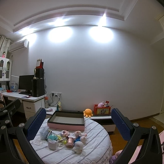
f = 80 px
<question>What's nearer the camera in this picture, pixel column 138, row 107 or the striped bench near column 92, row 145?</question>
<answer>The striped bench near column 92, row 145.</answer>
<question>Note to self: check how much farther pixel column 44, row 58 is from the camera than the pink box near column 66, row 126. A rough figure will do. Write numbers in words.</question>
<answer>One hundred twenty-one centimetres.</answer>
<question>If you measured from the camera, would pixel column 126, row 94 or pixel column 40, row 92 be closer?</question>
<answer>Pixel column 40, row 92.</answer>
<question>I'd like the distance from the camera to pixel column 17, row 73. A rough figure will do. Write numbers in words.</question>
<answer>One hundred seventy centimetres.</answer>
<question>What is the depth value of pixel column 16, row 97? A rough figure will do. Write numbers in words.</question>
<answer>One hundred thirteen centimetres.</answer>
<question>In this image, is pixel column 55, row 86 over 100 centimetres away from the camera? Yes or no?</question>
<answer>Yes.</answer>
